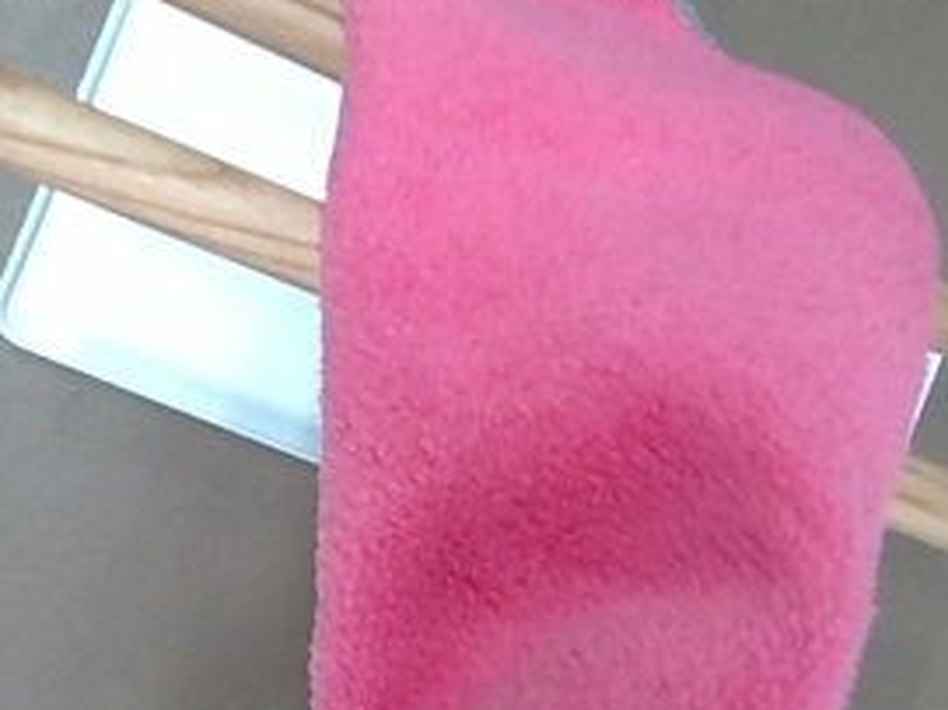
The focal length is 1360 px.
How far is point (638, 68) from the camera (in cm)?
21.7
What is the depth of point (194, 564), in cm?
35.0
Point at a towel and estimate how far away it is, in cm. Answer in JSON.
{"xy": [634, 267], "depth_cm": 18.0}
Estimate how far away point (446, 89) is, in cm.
19.9
